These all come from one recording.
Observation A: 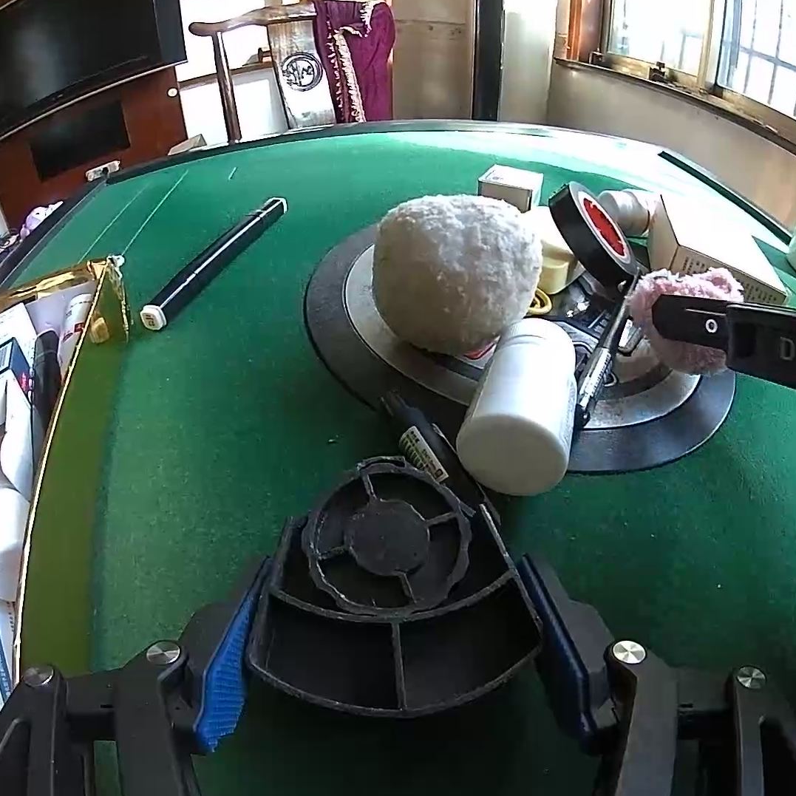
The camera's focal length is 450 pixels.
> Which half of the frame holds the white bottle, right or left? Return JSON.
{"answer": "right"}
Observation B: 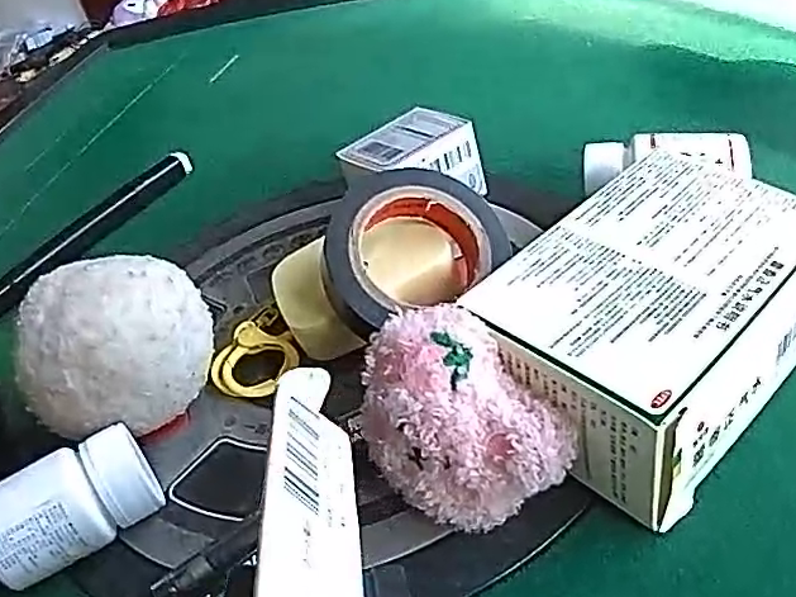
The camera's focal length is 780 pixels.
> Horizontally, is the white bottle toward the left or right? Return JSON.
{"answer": "left"}
